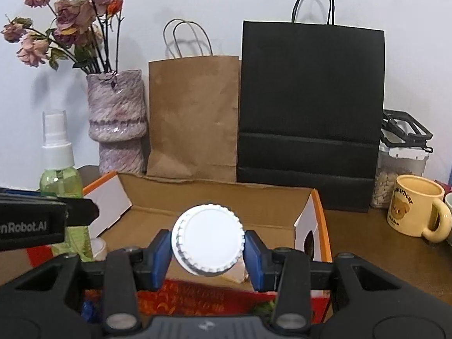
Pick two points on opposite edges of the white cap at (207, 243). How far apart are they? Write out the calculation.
Physical size: about 3.6 cm
Opposite edges: (207, 204), (207, 276)
Apparent size = 276 - 204 = 72 px
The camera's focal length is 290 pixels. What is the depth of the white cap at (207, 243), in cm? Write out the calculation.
Distance from the camera = focal length * physical size / apparent size = 290 * 3.6 / 72 = 14.5 cm
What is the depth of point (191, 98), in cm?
57.5
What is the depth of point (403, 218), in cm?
39.2
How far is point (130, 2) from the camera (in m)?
0.602
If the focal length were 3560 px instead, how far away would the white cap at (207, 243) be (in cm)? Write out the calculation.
Distance from the camera = focal length * physical size / apparent size = 3560 * 3.6 / 72 = 178.0 cm
